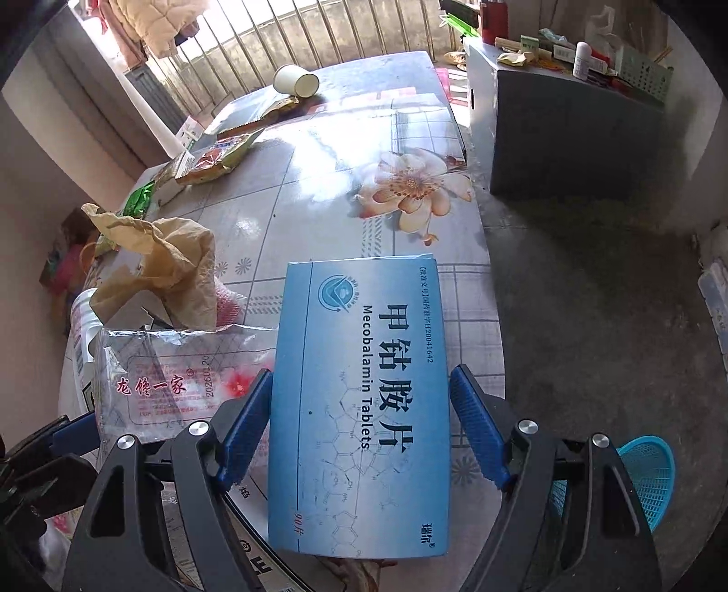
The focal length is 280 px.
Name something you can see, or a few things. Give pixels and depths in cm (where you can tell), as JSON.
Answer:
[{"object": "flowered table", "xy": [319, 191], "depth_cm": 20.8}, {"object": "paper cup", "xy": [296, 82], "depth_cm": 37.6}, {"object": "grey cabinet", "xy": [569, 137], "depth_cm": 47.3}, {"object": "blue medicine box", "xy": [360, 405], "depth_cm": 9.7}, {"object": "blue basket", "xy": [646, 478]}]

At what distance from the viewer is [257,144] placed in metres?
0.28

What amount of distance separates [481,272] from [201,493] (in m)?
0.16

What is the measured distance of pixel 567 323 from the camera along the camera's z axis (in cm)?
53.6

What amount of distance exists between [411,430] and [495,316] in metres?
0.08

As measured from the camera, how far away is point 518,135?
526 mm

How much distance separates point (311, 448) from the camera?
9.2 centimetres

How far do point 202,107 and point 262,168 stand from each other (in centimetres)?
212.3

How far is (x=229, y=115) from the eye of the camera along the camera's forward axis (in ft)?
1.57

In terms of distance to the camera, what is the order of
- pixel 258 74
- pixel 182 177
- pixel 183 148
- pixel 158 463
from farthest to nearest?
pixel 258 74 > pixel 183 148 > pixel 182 177 > pixel 158 463

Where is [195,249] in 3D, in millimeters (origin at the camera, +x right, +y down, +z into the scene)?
(-104, -32, 150)

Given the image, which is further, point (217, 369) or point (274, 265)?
point (274, 265)

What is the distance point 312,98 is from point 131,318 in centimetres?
46.9

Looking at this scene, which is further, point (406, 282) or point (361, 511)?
point (406, 282)

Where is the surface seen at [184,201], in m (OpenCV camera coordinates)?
(-0.217, -0.122, 0.276)

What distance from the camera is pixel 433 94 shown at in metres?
0.31

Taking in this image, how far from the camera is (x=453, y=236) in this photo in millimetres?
161

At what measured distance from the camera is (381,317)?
0.11m
